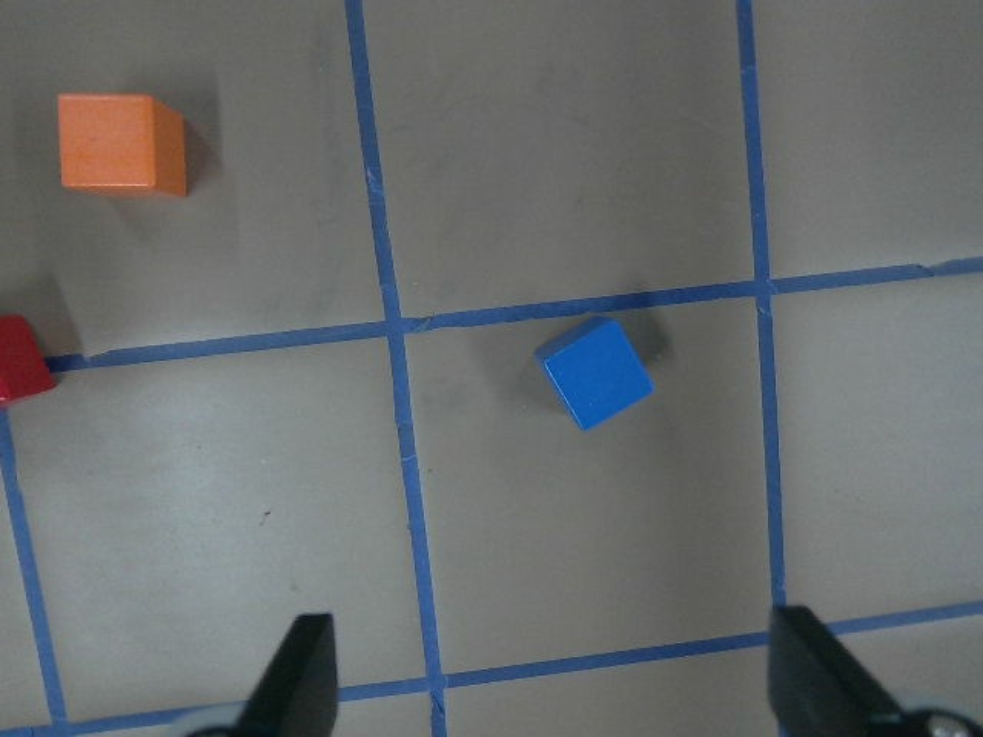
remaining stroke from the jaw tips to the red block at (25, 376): 0.253 metres
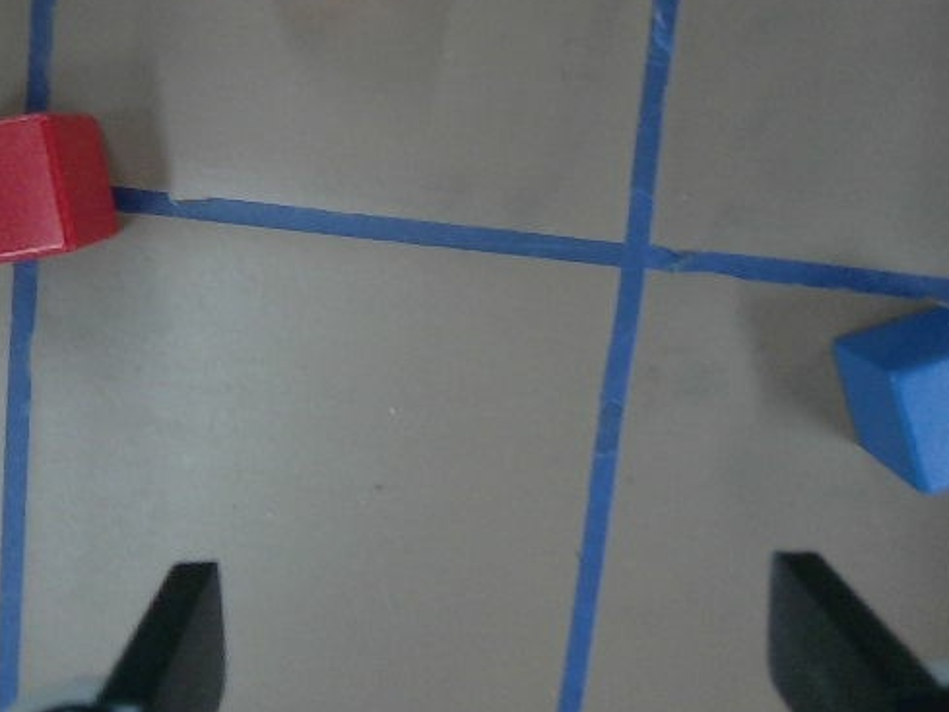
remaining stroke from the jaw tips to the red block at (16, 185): 0.161 metres
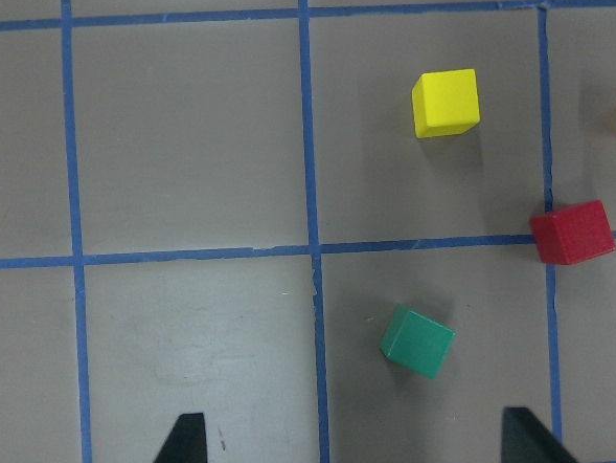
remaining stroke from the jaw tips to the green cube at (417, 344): 0.279 metres
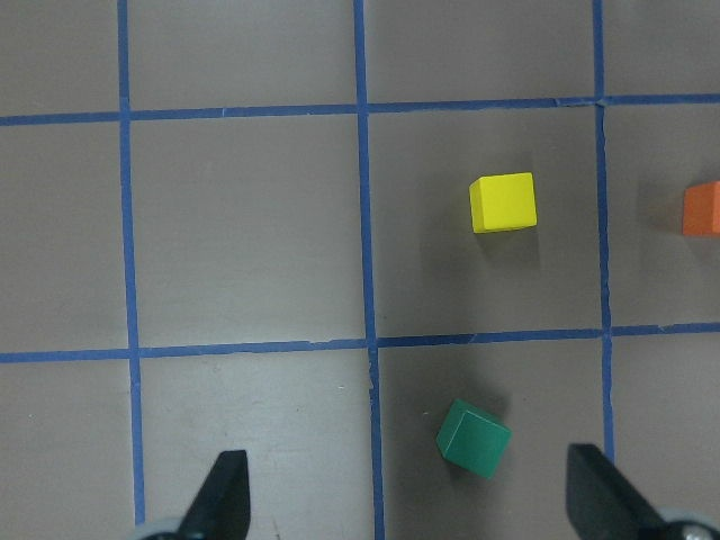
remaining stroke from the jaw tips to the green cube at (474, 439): 0.308 metres
